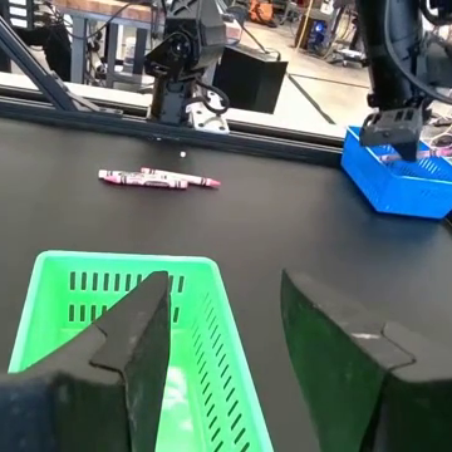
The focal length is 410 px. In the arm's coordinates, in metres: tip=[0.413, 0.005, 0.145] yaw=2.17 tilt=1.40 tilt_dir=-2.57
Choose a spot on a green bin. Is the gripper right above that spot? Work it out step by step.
Green bin: at (211, 418)
Going straight down, the gripper lands: below the picture
Offset right in the picture ≈ 0.024 m
Offset up in the picture ≈ 0.054 m
Picture right, in the arm's axes = (cos(yaw), sin(yaw)) = (cos(2.17), sin(2.17)) = (-0.564, 0.826)
Picture up, in the arm's axes = (-sin(yaw), cos(yaw)) = (-0.826, -0.564)
Move = offset right × picture right + offset up × picture up = 0.024 × (-0.564, 0.826) + 0.054 × (-0.826, -0.564) = (-0.058, -0.011) m
Goal = tip + move = (0.413, 0.005) + (-0.058, -0.011) = (0.355, -0.006) m
Length of the move = √((-0.058)² + (-0.011)²) = 0.059 m
Lined up (within 0.02 m)? 0.059 ≥ 0.02, so no
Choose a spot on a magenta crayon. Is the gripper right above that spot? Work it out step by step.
Magenta crayon: at (197, 181)
Going straight down, the gripper lands: below the picture
Offset right in the picture ≈ 0.021 m
Offset up in the picture ≈ 0.349 m
Picture right, in the arm's axes = (cos(yaw), sin(yaw)) = (cos(2.17), sin(2.17)) = (-0.564, 0.826)
Picture up, in the arm's axes = (-sin(yaw), cos(yaw)) = (-0.826, -0.564)
Move = offset right × picture right + offset up × picture up = 0.021 × (-0.564, 0.826) + 0.349 × (-0.826, -0.564) = (-0.300, -0.179) m
Goal = tip + move = (0.413, 0.005) + (-0.300, -0.179) = (0.113, -0.174) m
Length of the move = √((-0.300)² + (-0.179)²) = 0.349 m
Lined up (within 0.02 m)? 0.349 ≥ 0.02, so no
